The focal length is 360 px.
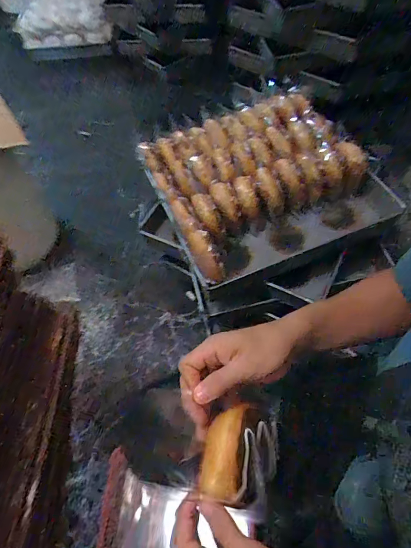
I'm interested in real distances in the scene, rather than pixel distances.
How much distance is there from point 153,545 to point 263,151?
77.7 centimetres

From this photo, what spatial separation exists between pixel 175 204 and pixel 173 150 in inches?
6.14

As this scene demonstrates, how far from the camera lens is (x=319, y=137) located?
71.7 cm

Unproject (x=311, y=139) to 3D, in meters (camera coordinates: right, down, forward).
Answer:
(0.213, -0.272, 0.718)

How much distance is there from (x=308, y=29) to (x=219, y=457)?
27.57 inches

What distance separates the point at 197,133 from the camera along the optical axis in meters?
0.754

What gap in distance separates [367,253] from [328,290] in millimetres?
98

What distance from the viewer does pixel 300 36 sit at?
0.662 m

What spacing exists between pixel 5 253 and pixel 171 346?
0.561 metres

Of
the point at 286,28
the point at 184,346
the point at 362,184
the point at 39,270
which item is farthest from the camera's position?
the point at 39,270

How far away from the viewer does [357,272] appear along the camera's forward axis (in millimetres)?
676

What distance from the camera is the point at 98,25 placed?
4.652 ft

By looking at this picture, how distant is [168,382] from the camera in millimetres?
846

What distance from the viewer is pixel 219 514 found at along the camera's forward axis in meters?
0.297

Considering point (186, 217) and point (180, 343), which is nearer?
point (186, 217)

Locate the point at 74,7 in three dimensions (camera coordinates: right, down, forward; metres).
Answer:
(-0.559, -1.136, 1.521)

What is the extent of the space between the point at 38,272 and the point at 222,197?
1.978 ft

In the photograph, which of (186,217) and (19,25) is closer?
(186,217)

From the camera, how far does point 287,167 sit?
0.690m

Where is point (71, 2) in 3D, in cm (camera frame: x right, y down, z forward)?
(-56.5, -114.5, 150.4)

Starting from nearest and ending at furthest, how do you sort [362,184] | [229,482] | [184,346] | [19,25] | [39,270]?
[229,482] → [362,184] → [184,346] → [39,270] → [19,25]

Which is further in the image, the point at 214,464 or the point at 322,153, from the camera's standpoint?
the point at 322,153

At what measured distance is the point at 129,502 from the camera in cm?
71.1
